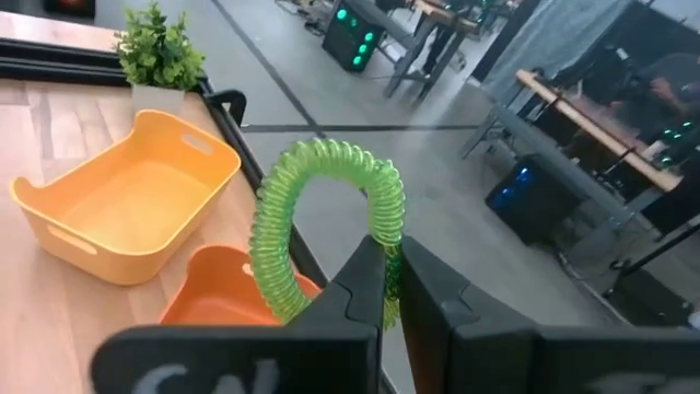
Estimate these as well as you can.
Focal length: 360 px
Left/right direction to push the green coil to the yellow tray seen at (113,217): left.
toward the yellow tray seen at (113,217), the camera-relative depth direction for the green coil: farther
